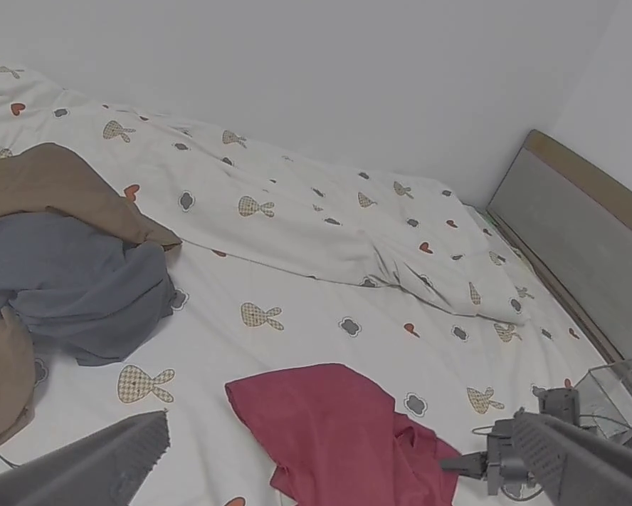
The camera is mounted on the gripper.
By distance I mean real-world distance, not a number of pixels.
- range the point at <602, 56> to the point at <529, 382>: 135.8 centimeters
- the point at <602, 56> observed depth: 113.5 centimeters
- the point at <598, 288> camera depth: 100.0 centimeters
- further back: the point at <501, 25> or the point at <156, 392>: The point at <501, 25>
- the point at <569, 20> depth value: 107.3 centimeters
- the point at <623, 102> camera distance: 106.0 centimeters
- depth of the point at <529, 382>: 73.8 centimeters
